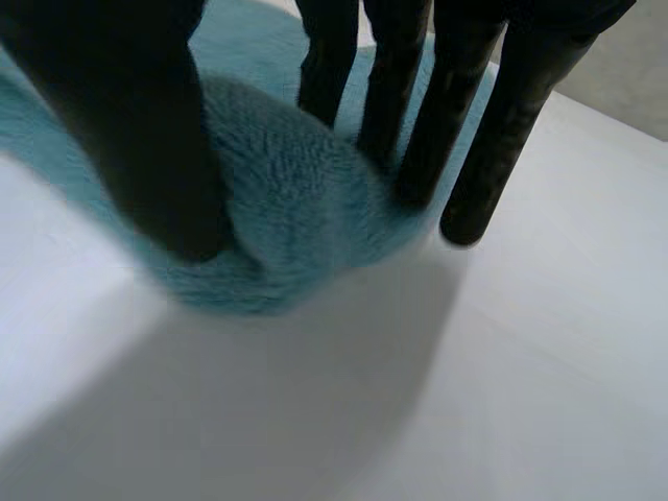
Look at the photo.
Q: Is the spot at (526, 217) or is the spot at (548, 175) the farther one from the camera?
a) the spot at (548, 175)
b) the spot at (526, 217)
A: a) the spot at (548, 175)
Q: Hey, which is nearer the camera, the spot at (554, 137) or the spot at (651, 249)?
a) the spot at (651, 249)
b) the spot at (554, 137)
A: a) the spot at (651, 249)
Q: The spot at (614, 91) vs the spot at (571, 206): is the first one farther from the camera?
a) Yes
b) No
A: a) Yes
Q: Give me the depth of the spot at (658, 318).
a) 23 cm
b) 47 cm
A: a) 23 cm
